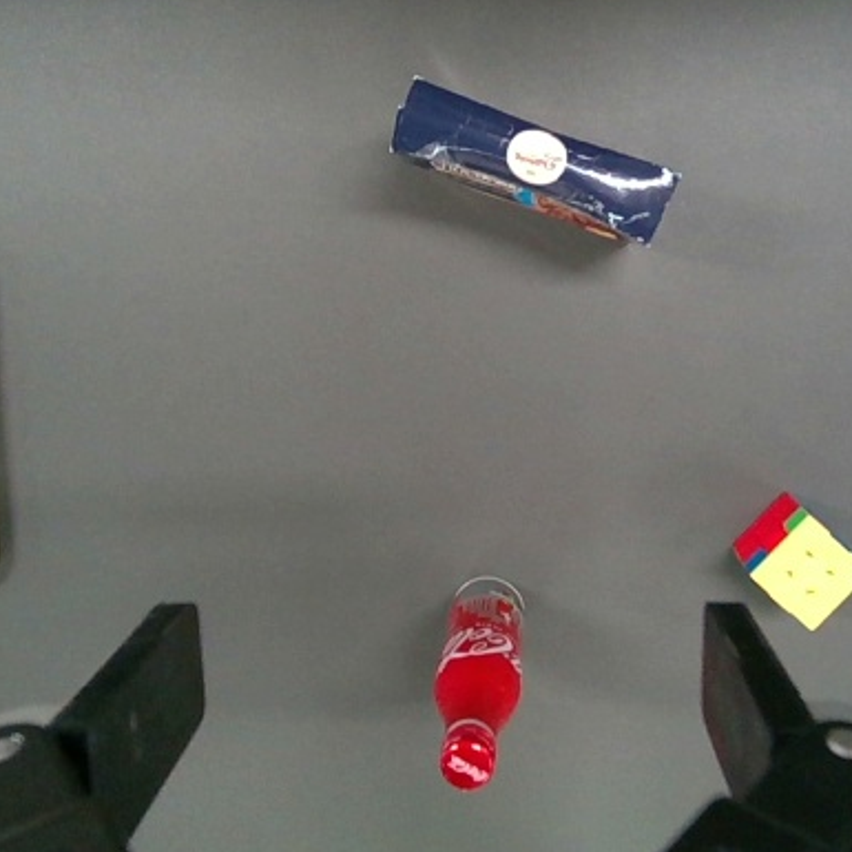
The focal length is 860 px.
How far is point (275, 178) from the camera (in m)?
0.591
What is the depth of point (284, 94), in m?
0.585
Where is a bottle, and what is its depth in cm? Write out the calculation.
Position in the image: (479, 669)
Endpoints: (437, 682), (521, 684)
Size in the image = √((521 − 437)² + (684 − 682)²) = 84 px
True size ≈ 4.9 cm
Distance from the camera = focal length × true size / size in the image = 860 × 4.9 / 84 = 50.2 cm
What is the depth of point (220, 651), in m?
0.625
